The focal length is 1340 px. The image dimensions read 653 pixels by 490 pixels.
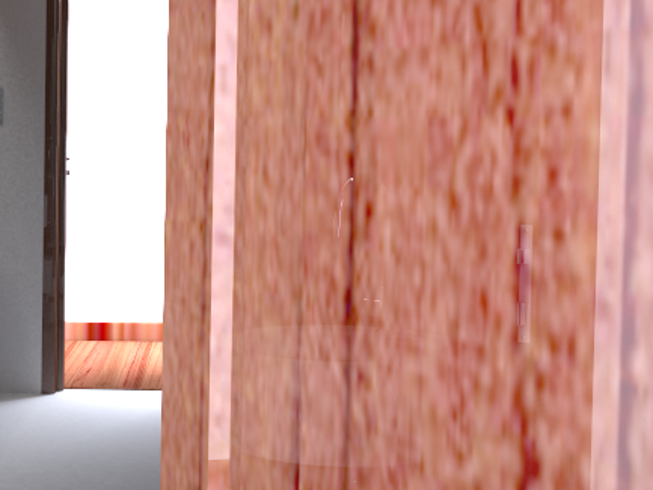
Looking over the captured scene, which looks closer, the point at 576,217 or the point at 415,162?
the point at 576,217

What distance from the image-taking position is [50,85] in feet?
11.8

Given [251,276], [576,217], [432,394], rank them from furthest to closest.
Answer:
[251,276]
[432,394]
[576,217]

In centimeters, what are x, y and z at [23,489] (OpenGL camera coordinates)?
(-84, -67, -368)

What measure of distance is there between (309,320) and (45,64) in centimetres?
294

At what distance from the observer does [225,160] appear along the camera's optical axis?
904 millimetres

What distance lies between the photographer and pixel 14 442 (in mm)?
3672

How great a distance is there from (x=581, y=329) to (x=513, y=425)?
7 centimetres

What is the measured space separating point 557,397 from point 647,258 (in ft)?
0.28

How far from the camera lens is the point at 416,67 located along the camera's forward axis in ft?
2.29

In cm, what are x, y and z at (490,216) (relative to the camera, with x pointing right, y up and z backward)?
(8, 1, -65)

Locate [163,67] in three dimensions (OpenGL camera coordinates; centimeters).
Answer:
(-45, 49, -362)

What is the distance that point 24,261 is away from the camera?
3.63 metres

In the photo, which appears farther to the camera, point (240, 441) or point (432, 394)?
point (240, 441)

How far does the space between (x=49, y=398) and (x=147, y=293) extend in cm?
40

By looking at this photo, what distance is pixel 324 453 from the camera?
792 mm

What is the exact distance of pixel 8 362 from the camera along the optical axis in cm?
365

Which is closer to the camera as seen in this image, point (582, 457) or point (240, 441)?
point (582, 457)

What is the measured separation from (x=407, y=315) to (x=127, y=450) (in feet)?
10.1

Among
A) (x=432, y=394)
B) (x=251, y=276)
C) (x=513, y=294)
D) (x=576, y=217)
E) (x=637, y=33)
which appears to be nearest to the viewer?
(x=637, y=33)

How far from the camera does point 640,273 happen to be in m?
0.56

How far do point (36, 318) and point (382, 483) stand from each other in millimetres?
3026

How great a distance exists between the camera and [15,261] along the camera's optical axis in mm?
3631
